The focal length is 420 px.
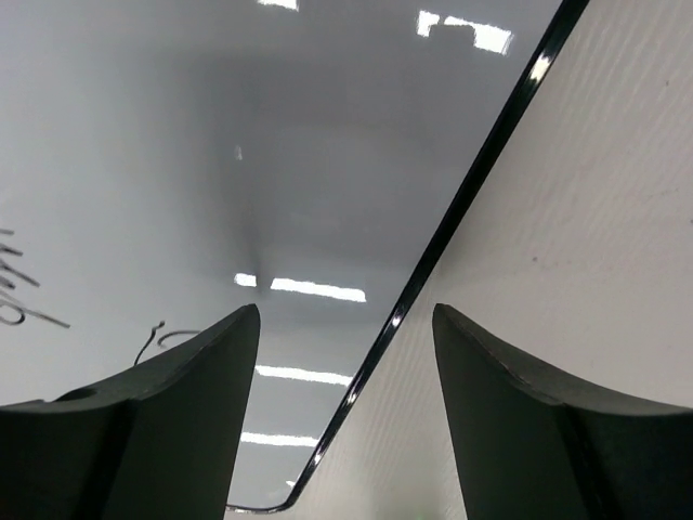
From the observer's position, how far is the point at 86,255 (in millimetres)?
149

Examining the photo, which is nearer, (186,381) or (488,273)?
(186,381)

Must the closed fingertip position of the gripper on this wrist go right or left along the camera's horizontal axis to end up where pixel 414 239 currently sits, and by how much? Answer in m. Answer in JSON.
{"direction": "right", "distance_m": 0.024}

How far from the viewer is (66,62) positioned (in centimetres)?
11.4

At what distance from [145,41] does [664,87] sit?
0.473ft

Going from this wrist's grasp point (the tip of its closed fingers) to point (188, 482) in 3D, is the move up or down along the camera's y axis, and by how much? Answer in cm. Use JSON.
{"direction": "down", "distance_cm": 2.7}

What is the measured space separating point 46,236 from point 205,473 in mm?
105

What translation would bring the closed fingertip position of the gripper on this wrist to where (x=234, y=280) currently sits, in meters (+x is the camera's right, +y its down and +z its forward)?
(-0.040, -0.012, 0.005)

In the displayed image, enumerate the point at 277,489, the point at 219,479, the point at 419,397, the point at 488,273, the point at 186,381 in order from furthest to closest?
the point at 277,489 → the point at 419,397 → the point at 488,273 → the point at 219,479 → the point at 186,381

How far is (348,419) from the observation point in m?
0.206

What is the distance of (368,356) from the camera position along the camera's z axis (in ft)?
0.587

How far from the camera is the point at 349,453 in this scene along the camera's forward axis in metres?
0.225

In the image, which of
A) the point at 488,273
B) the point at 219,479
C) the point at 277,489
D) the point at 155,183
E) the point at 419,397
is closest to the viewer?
the point at 219,479

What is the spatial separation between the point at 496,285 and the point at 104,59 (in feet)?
0.473

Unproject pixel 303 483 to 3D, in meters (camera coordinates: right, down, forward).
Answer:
(-0.026, 0.127, 0.244)

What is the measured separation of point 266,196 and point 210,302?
51 mm

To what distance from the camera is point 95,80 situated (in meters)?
0.116

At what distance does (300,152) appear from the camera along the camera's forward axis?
0.420ft

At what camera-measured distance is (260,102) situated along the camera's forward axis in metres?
0.119

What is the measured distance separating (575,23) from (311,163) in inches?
3.13

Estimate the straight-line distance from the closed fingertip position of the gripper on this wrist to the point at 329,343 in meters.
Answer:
0.029

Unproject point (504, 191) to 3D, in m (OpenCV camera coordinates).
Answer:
(0.051, -0.024, 0.137)

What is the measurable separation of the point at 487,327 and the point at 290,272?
8.2cm

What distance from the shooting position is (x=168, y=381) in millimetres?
80

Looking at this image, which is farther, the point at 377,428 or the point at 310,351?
the point at 377,428

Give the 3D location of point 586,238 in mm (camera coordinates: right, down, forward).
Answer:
(84, -9, 148)

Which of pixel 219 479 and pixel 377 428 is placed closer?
pixel 219 479
